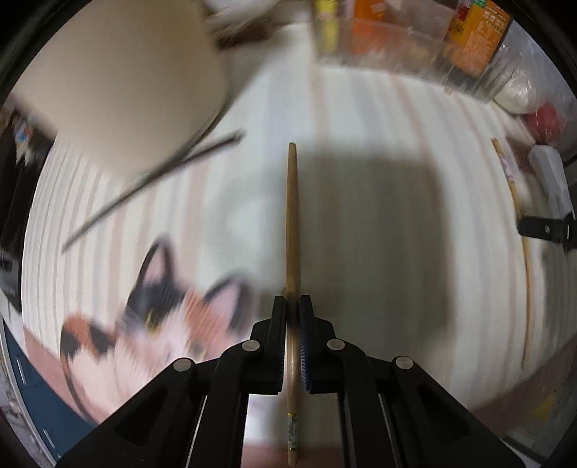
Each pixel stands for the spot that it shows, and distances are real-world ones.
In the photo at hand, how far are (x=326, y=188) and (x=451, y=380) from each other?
16.1 cm

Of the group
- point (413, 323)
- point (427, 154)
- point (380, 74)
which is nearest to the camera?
point (413, 323)

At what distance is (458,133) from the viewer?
14.0 cm

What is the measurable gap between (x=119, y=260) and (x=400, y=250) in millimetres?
203

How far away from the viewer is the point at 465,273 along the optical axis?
0.379 ft

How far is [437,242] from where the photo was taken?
0.12 meters

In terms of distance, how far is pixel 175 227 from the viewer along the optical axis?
137 millimetres

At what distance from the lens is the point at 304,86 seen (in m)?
0.16

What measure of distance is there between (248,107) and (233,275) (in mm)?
136

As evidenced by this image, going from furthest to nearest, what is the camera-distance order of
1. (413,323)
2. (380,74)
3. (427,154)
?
(380,74) → (427,154) → (413,323)

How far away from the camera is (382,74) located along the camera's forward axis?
158 mm

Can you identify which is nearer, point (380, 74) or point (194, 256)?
point (194, 256)

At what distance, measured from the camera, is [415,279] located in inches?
4.63

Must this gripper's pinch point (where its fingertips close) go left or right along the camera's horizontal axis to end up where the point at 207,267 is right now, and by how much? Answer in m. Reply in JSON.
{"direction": "left", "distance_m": 0.051}

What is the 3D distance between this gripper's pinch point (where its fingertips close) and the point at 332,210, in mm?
61

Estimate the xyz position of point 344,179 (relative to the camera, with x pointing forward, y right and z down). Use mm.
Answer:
(135, 35, -42)

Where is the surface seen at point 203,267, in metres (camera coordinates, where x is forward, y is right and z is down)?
(0.130, -0.054, 0.014)

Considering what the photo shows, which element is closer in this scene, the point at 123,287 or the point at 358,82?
the point at 123,287

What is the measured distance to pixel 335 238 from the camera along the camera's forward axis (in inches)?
4.99

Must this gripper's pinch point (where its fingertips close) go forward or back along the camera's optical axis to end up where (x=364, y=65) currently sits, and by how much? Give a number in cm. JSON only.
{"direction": "forward", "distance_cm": 3.0}

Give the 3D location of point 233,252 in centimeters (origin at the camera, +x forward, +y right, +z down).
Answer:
(13.0, -3.4, 0.5)

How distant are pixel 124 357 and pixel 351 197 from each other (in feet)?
0.67

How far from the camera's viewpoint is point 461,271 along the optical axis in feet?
0.38

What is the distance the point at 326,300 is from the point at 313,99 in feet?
0.51

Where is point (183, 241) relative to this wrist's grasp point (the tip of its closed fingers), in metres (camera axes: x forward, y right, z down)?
(0.004, -0.070, -0.037)

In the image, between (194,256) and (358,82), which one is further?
(358,82)

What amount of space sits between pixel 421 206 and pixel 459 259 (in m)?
0.05
